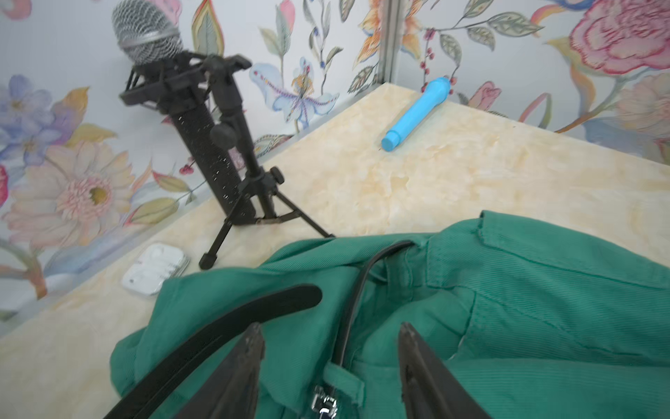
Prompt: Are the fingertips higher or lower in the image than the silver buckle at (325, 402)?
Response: higher

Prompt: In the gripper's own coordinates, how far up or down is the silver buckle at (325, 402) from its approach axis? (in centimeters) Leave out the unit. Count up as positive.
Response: -10.3

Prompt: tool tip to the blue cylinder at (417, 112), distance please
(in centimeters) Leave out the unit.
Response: 44.6

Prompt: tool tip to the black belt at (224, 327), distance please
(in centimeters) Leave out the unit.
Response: 14.4

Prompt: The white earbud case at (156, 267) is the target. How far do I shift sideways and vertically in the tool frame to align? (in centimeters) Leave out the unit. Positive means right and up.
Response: (-21.0, -10.2)

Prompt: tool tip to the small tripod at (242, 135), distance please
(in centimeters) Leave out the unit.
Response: 18.2

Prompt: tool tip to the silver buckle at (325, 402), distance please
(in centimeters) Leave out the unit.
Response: 10.6

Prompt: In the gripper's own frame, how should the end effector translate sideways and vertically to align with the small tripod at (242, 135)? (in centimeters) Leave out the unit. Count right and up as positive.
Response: (-8.2, 4.4)

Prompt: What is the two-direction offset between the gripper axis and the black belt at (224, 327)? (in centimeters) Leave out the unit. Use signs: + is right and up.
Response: (-9.0, -8.8)

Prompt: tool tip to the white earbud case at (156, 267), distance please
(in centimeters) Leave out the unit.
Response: 28.1

